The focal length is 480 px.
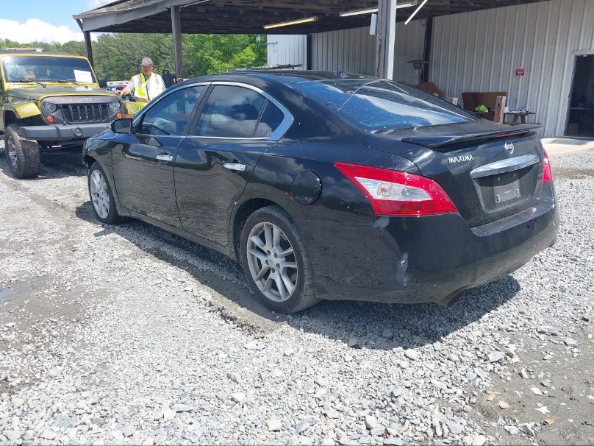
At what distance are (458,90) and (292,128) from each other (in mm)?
14598

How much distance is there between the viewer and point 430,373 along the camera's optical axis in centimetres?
267

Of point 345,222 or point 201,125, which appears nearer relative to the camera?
point 345,222

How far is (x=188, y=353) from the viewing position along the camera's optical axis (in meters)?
2.90

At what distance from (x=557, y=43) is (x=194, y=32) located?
12860mm

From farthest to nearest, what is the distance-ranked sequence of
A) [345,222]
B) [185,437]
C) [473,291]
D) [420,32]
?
[420,32] → [473,291] → [345,222] → [185,437]

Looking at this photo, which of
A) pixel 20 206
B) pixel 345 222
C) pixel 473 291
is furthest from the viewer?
pixel 20 206

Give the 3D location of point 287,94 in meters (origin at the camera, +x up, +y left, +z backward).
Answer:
(0.88, 0.07, -3.30)

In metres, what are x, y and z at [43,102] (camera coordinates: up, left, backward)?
(2.01, 4.24, -8.10)

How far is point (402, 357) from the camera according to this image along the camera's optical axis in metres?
2.83

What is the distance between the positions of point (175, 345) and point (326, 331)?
96 centimetres

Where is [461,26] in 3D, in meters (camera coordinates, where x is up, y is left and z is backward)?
(6.36, -5.32, -15.50)

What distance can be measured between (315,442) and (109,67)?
85285mm

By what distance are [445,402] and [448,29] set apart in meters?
16.0

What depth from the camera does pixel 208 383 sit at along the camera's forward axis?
263cm

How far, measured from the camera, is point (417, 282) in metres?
2.64

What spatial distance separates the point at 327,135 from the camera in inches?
116

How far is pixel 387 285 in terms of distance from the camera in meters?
2.70

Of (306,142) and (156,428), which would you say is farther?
(306,142)

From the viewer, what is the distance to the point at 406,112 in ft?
10.8

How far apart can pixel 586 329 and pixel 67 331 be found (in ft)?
11.1

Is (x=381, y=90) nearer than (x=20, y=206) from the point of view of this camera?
Yes

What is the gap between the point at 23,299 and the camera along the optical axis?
368cm
